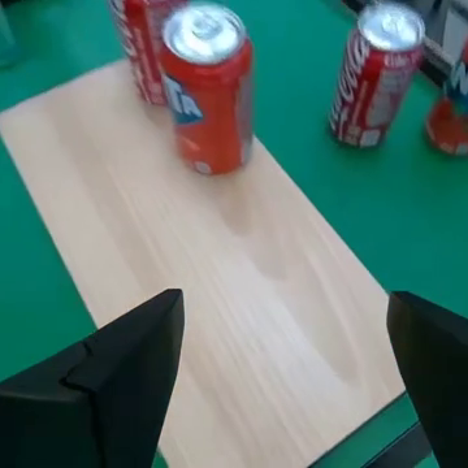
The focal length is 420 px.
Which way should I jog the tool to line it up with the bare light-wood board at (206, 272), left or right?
left
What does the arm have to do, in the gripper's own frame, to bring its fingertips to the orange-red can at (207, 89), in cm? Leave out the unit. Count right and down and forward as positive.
(-3.9, -5.0, 19.7)
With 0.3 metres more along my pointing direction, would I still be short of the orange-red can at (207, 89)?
No.
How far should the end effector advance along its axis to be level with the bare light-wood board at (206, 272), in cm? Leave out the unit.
20.7
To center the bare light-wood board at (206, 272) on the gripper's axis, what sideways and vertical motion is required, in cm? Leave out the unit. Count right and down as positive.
(-4.6, 8.7)
